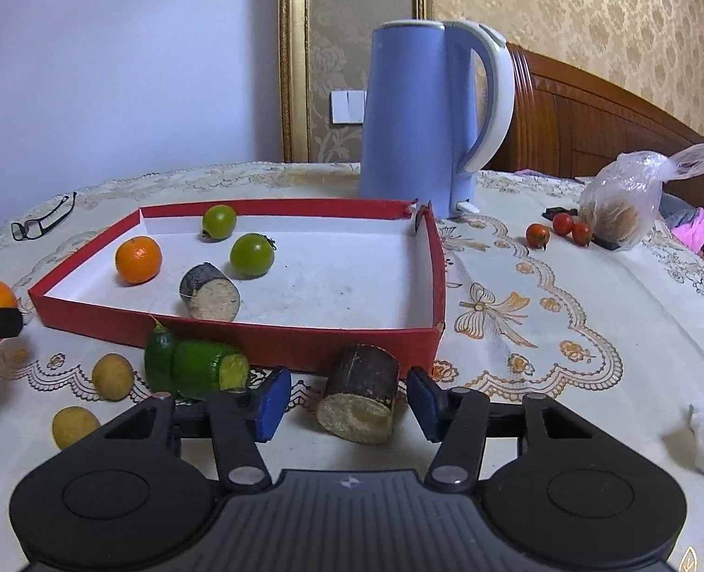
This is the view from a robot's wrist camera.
Operator: Relative to the camera, is the cut cucumber at (196, 364) farther off than the tablecloth at (561, 316)?
Robot: No
Operator: I need to know which of the point at (434, 34) and the point at (81, 369) is farther from the camera.
Robot: The point at (434, 34)
Operator: Compared with the plastic bag at (621, 205), is the point at (95, 71) closer to the camera?
Robot: No
Operator: How far apart are the plastic bag at (621, 205) and the cut cucumber at (196, 364) in real space, point to point? A rough figure will do.
Robot: ~42 centimeters
Operator: dist the tablecloth at (561, 316) to the point at (81, 369)? A rough figure will do.
Robot: ~35 centimeters
Operator: Compute the depth of the point at (582, 462) in camera coordinates. A rough figure will do.
Robot: ~5 centimeters
Operator: Roughly how far is the point at (582, 462) from the point at (216, 349) in the actual scene? A rough figure will do.
Robot: ~16 centimeters
Operator: Using depth, how far is the point at (324, 424) from the point at (434, 34)? A rough figure will do.
Robot: ~37 centimeters
